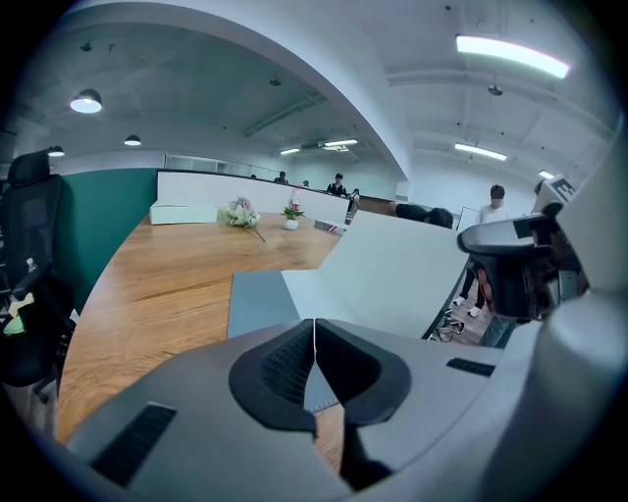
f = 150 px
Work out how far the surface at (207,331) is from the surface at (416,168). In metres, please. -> Around 5.34 m, point to point.
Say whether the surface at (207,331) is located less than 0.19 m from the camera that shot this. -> Yes.
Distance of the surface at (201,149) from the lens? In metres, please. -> The camera is 3.42 m from the surface at (201,149).
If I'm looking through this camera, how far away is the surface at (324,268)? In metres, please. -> Looks like 0.29 m.
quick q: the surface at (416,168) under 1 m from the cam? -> No.
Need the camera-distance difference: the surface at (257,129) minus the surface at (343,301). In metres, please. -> Close to 3.73 m.
